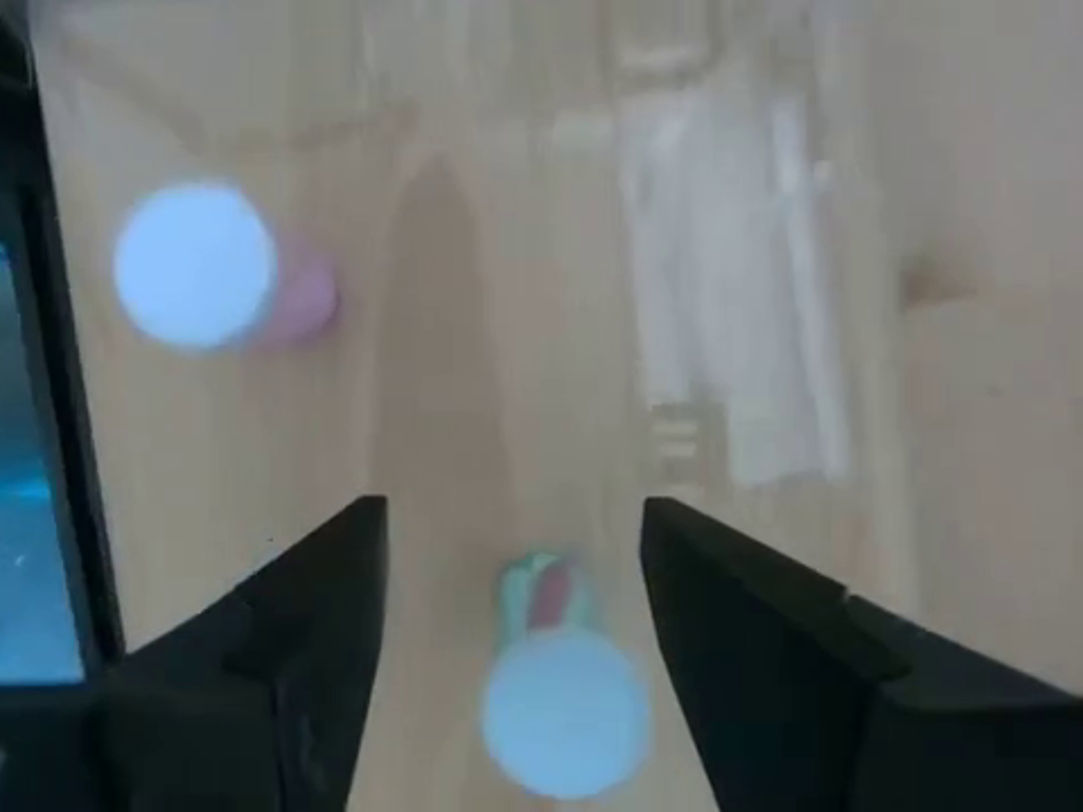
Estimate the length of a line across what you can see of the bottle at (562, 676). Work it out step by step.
Real size: about 2.4 cm
Edges: (488, 676), (637, 676)
Apparent size = 637 - 488 = 149 px
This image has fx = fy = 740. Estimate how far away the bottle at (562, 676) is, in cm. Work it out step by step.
Distance = focal length * real size / apparent size = 740 * 2.4 / 149 = 11.9 cm
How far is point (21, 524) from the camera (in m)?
0.98
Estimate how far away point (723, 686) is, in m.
0.08
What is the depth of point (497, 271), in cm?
17.5
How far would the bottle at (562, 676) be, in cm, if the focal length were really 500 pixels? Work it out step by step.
Distance = focal length * real size / apparent size = 500 * 2.4 / 149 = 8.1 cm
